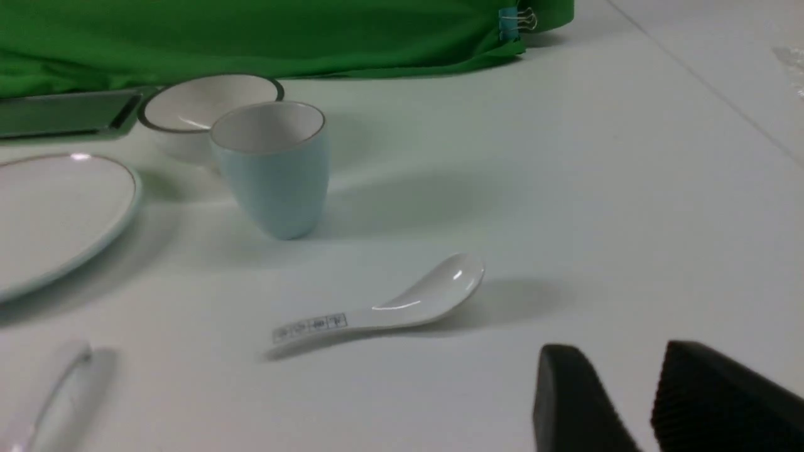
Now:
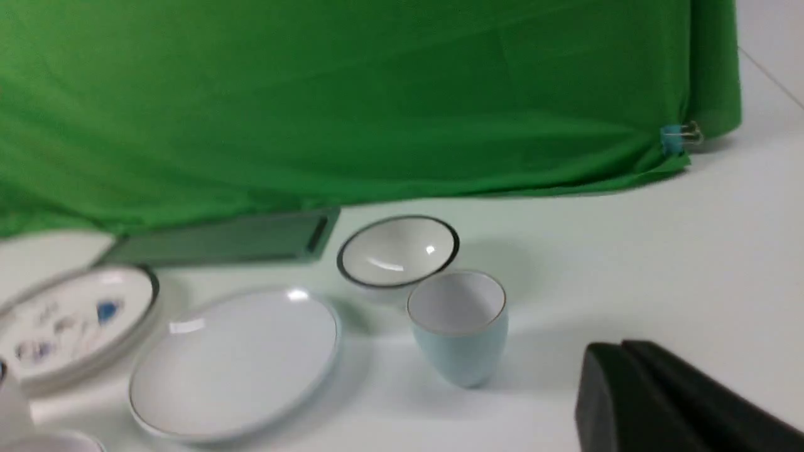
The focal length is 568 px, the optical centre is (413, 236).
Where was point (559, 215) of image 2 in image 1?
[398, 93]
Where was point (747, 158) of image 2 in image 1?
[577, 49]
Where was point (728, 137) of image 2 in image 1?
[561, 34]
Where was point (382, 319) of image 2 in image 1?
[196, 185]
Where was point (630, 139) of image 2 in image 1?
[469, 21]
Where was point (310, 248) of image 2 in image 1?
[116, 125]
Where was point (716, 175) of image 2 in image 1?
[548, 62]
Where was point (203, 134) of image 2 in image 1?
out of view
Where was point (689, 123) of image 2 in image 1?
[526, 9]
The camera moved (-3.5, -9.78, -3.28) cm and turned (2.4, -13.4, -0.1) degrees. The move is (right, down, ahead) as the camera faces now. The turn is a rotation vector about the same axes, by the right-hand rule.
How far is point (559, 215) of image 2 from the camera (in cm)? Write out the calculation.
In image 1: (398, 93)
Lens distortion: small
Corrected for the turn = (398, 93) rotated by (-2.4, 13.4, 0.1) degrees = (532, 115)
Shift in y = 115 - 215 = -100 px
Pixels from centre = 115 - 236 = -121 px
Depth = (focal length × move down - pixels from centre × move ahead) / shift = (568 × (-9.78) - (-121) × (-3.28)) / (-100) = (-5555.04 - 396.88) / (-100) = -5951.92 / (-100) = 59.5 cm
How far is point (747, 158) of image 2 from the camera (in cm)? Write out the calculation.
In image 1: (577, 49)
Lens distortion: small
Corrected for the turn = (577, 49) rotated by (-2.4, 13.4, 0.1) degrees = (731, 58)
Shift in y = 58 - 158 = -100 px
Pixels from centre = 58 - 236 = -178 px
Depth = (focal length × move down - pixels from centre × move ahead) / shift = (568 × (-9.78) - (-178) × (-3.28)) / (-100) = (-5555.04 - 583.84) / (-100) = -6138.88 / (-100) = 61.4 cm
